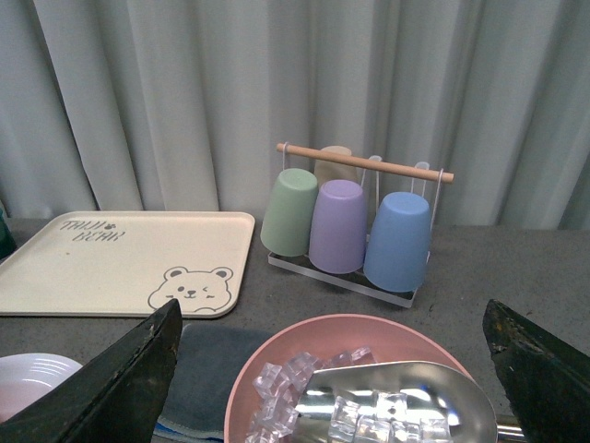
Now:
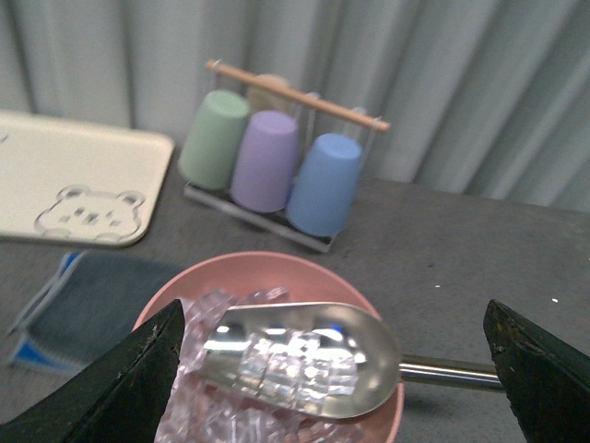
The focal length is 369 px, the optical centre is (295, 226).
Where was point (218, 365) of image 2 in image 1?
[309, 430]
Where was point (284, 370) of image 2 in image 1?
[374, 433]
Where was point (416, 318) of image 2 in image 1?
hidden
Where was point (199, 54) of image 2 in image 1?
[270, 139]
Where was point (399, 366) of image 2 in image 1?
[498, 429]
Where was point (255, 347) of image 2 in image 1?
[344, 410]
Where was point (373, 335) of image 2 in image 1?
[465, 394]
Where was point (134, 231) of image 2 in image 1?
[226, 302]
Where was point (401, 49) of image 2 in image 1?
[458, 98]
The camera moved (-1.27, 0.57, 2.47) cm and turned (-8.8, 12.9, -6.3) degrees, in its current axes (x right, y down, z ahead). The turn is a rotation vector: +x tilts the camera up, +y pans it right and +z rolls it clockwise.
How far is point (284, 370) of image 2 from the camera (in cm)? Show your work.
In image 1: (374, 433)
Lens distortion: small
Corrected for the turn = (374, 433) rotated by (8.8, -12.9, 6.3) degrees = (269, 364)
Disparity in x = 269 - 284 = -15 px
Pixels from centre = 269 - 295 = -26 px
Depth = (focal length * move right - pixels from centre * move ahead) / disparity = (369 * (-1.27) - (-26) * 2.47) / (-15) = (-468.63 - (-64.22)) / (-15) = -404.41 / (-15) = 27.0 cm
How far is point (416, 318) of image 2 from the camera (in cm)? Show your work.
In image 1: hidden, so can't triangulate
Depth by eye: about 46.2 cm
